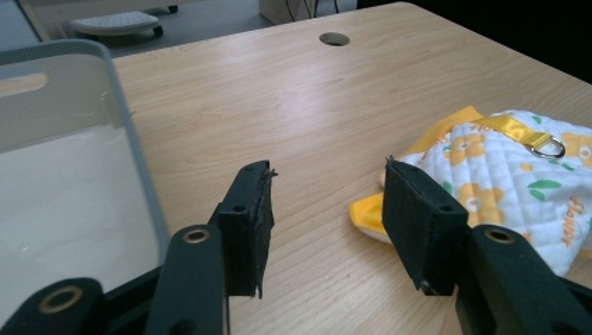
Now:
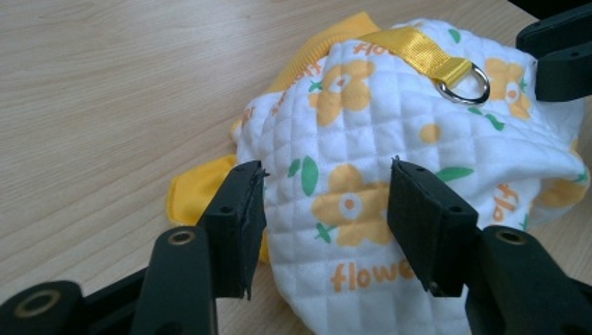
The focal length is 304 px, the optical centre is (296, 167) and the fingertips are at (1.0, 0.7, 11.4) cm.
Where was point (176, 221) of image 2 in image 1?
[357, 228]
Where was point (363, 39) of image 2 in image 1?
[474, 123]
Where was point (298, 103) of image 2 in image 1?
[437, 157]
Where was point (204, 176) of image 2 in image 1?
[369, 203]
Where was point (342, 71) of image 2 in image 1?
[464, 140]
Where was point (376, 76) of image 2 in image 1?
[487, 142]
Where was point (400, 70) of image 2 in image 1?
[502, 139]
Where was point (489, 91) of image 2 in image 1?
[564, 151]
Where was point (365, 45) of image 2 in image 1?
[476, 126]
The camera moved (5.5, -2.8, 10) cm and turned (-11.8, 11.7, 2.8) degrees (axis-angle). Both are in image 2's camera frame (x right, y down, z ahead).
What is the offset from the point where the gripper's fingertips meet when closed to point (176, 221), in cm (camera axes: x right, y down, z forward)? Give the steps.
Same point in image 1: (357, 228)
Lens distortion: small
Without the rotation = (357, 228) rotated by (11.8, -11.7, -2.8) degrees = (295, 162)
Parallax in x = 295 - 176 = 119 px
Pixels from centre = 295 - 296 = -1 px
Depth = (focal length · move right - pixels from centre · move ahead) / parallax = (304 · 5.5 - (-1) · 10) / 119 = (1672 - (-10)) / 119 = 1682 / 119 = 14.1 cm
Right of the camera = (x - centre x) · depth / focal length = (176 - 296) · 14.1 / 304 = -5.6 cm
Down from the camera = (y - centre y) · depth / focal length = (221 - 167) · 14.1 / 304 = 2.5 cm
From the fingertips = (right, down, depth) - fingertips = (-5.6, 2.5, 14.1) - (1.0, 0.7, 11.4) = (-6.6, 1.8, 2.7) cm
Would closing now pinch that exact spot? no
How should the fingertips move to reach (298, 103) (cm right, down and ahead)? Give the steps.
Same point in image 1: (437, 157)
Lens distortion: small
Without the rotation = (437, 157) rotated by (11.8, -11.7, -2.8) degrees = (368, 91)
Parallax in x = 368 - 298 = 70 px
Pixels from centre = 368 - 296 = 72 px
Depth = (focal length · move right - pixels from centre · move ahead) / parallax = (304 · 5.5 - 72 · 10) / 70 = (1672 - 720) / 70 = 952 / 70 = 13.6 cm
Right of the camera = (x - centre x) · depth / focal length = (298 - 296) · 13.6 / 304 = 0.1 cm
Down from the camera = (y - centre y) · depth / focal length = (103 - 167) · 13.6 / 304 = -2.9 cm
From the fingertips = (right, down, depth) - fingertips = (0.1, -2.9, 13.6) - (1.0, 0.7, 11.4) = (-0.9, -3.6, 2.2) cm
Would closing now pinch that exact spot? no
